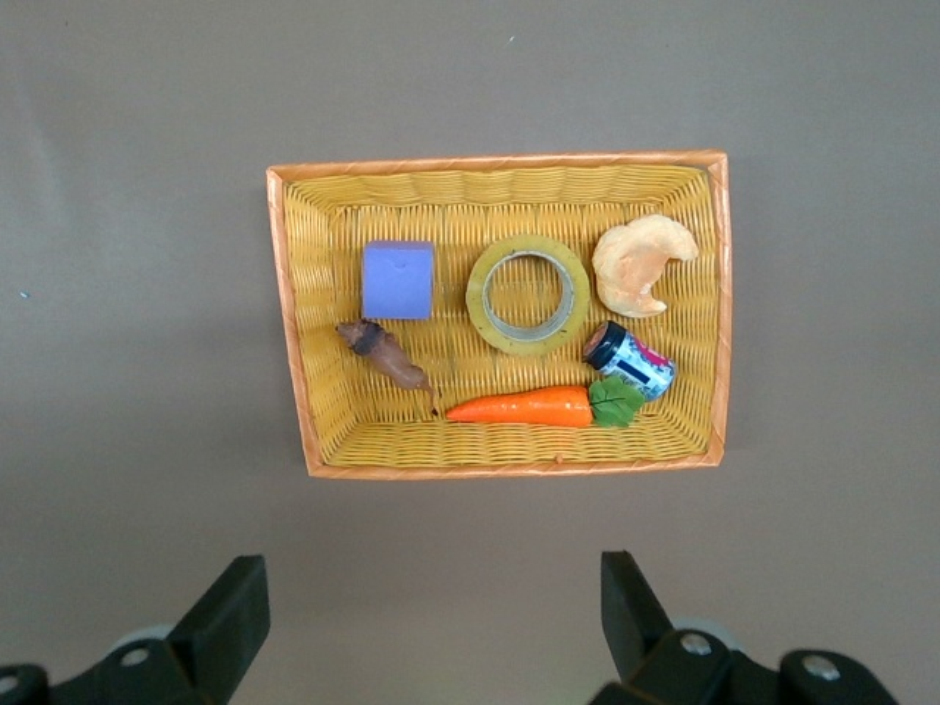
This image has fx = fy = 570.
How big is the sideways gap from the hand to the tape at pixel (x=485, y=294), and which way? Approximately 25mm right.
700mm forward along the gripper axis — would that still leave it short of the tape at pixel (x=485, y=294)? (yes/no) no
